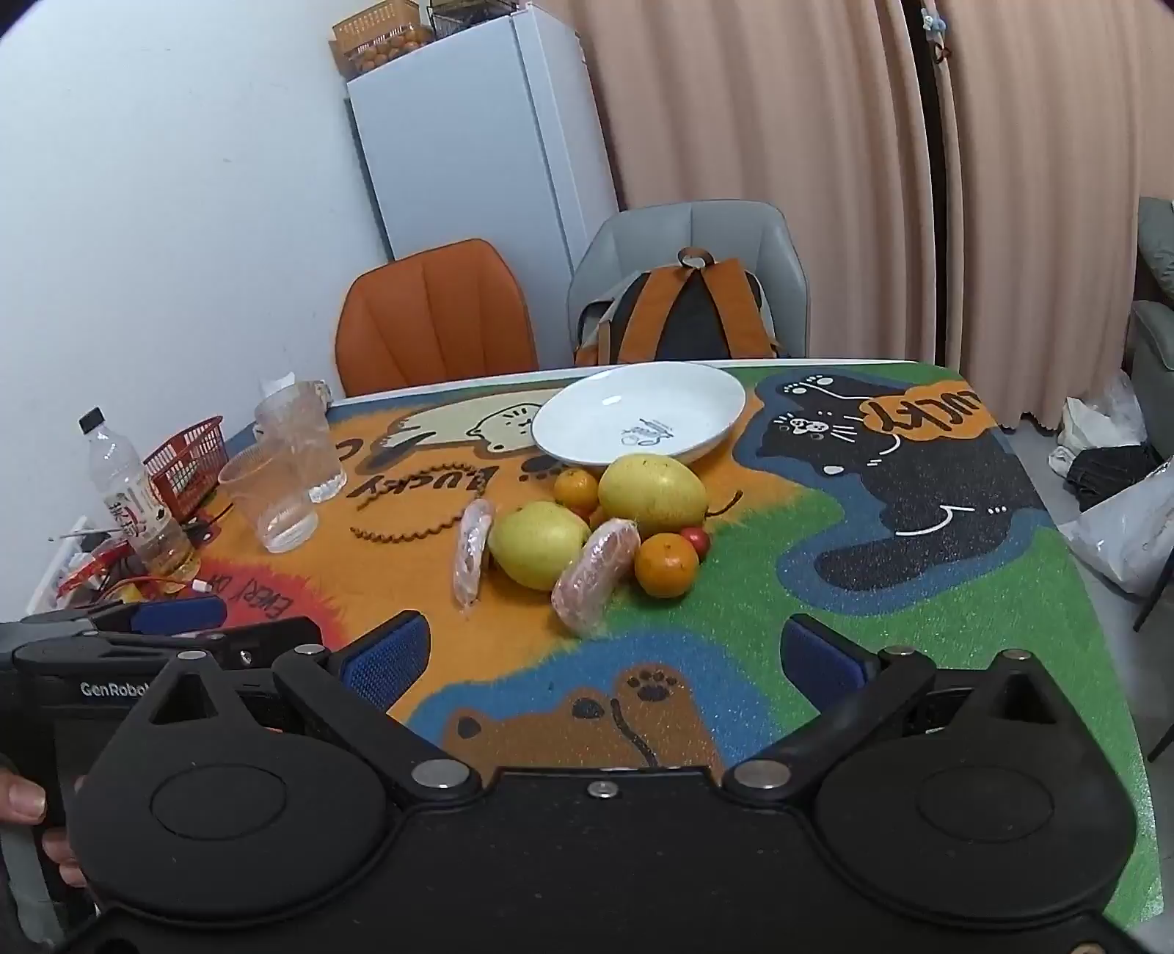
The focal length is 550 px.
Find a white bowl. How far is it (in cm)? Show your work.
Location: (674, 409)
Endpoints: (533, 420), (743, 407)
Span in the image = √((743 - 533)² + (420 - 407)²) = 210 px
True span ≈ 20.5 cm
Distance = focal length · true span / span in the image = 550 · 20.5 / 210 = 53.7 cm
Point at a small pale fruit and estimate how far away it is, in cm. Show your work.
Location: (536, 541)
Endpoints: (507, 574), (562, 507)
Span in the image = √((562 - 507)² + (574 - 507)²) = 87 px
True span ≈ 6.2 cm
Distance = focal length · true span / span in the image = 550 · 6.2 / 87 = 39.2 cm
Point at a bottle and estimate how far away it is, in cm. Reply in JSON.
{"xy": [165, 544], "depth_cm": 46.7}
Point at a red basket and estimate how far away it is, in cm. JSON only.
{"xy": [185, 468], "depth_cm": 68.3}
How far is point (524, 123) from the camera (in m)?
1.065
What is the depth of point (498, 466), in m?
0.561
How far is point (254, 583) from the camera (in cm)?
46.7
